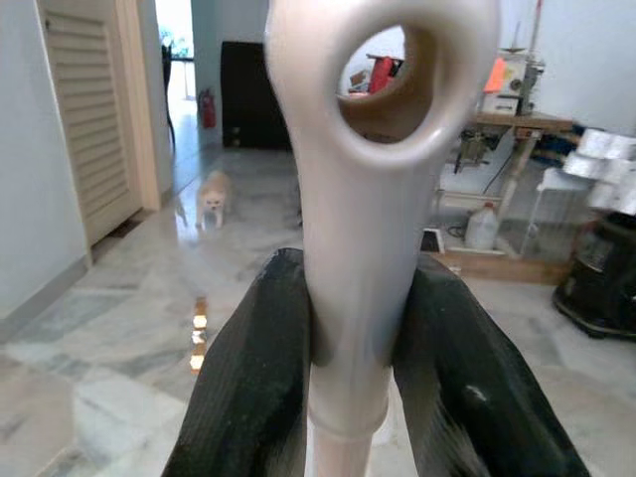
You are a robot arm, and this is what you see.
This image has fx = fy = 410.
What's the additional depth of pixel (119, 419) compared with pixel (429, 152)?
93.7 centimeters
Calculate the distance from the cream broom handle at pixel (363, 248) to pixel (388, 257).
0.5 centimeters
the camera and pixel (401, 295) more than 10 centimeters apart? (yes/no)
No
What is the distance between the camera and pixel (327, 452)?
11.0 centimeters
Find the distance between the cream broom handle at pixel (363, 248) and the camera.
6.6 centimeters
